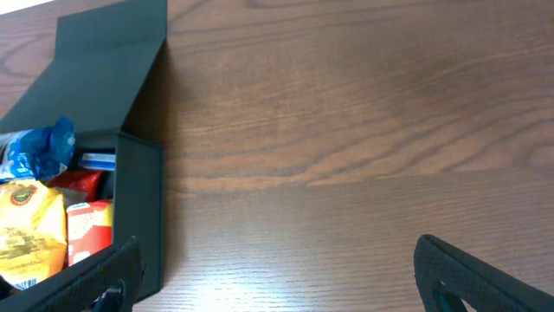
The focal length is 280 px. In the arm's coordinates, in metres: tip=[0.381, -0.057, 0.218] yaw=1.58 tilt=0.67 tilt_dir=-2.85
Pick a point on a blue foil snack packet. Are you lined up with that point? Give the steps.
Blue foil snack packet: pixel (37, 150)
Where the gripper would land, going straight down: (319, 228)
Gap right in the image ≈ -0.275 m
Gap up in the image ≈ 0.076 m
Image right, in the arm's axes = (cos(yaw), sin(yaw)) = (cos(1.58), sin(1.58)) = (-0.009, 1.000)
Image up, in the arm's axes = (-sin(yaw), cos(yaw)) = (-1.000, -0.009)
Move = gap right × image right + gap up × image up = -0.275 × (-0.009, 1.000) + 0.076 × (-1.000, -0.009) = (-0.074, -0.276) m
Target = tip + move = (0.381, -0.057) + (-0.074, -0.276) = (0.307, -0.333) m
Distance to move = √((-0.074)² + (-0.276)²) = 0.286 m
Lined up (within 0.02 m)? 0.286 ≥ 0.02, so no
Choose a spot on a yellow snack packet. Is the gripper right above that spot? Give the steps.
Yellow snack packet: pixel (33, 243)
Where the gripper would land, going straight down: (319, 228)
Gap right in the image ≈ -0.315 m
Gap up in the image ≈ -0.020 m
Image right, in the arm's axes = (cos(yaw), sin(yaw)) = (cos(1.58), sin(1.58)) = (-0.009, 1.000)
Image up, in the arm's axes = (-sin(yaw), cos(yaw)) = (-1.000, -0.009)
Move = gap right × image right + gap up × image up = -0.315 × (-0.009, 1.000) + (-0.020) × (-1.000, -0.009) = (0.023, -0.315) m
Target = tip + move = (0.381, -0.057) + (0.023, -0.315) = (0.404, -0.372) m
Distance to move = √(0.023² + (-0.315)²) = 0.316 m
Lined up (within 0.02 m)? 0.316 ≥ 0.02, so no
